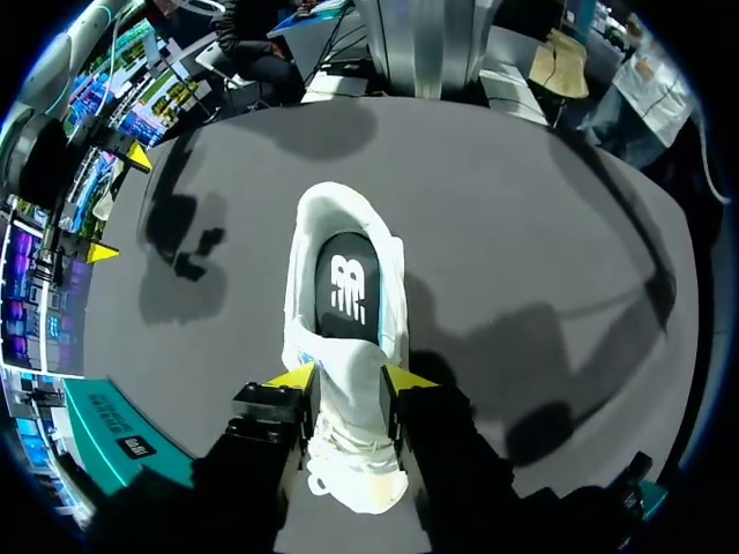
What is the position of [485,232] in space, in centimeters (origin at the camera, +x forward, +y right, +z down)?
(24.2, 13.6, -4.8)

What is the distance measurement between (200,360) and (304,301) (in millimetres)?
205

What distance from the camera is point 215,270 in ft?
0.94

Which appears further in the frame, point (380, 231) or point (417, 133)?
point (417, 133)

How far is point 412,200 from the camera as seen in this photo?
0.866 ft

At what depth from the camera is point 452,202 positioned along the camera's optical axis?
10.08 inches

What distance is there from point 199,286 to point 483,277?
1.162 ft

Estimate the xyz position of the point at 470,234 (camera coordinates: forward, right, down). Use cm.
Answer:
(24.4, 11.8, -4.5)

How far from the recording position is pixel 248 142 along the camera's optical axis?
0.34 metres

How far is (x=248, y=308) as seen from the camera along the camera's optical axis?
264 mm

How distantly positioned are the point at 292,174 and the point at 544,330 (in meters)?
0.36

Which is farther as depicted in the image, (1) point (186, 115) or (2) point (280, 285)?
(1) point (186, 115)

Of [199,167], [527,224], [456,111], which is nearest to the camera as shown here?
[527,224]

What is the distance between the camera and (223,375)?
0.816 ft

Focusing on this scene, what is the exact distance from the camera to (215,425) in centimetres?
23.4

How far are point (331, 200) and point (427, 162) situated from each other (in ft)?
0.60

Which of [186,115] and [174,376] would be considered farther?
[186,115]

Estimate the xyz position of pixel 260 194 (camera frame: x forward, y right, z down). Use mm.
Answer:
(302, -138, -112)

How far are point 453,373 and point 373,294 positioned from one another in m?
0.11

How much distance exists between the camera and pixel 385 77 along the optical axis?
0.57 m

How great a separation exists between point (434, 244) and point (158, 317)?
0.41 meters

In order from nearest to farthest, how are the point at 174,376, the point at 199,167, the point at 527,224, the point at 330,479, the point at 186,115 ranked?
the point at 330,479, the point at 527,224, the point at 174,376, the point at 199,167, the point at 186,115

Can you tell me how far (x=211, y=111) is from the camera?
1.67 meters
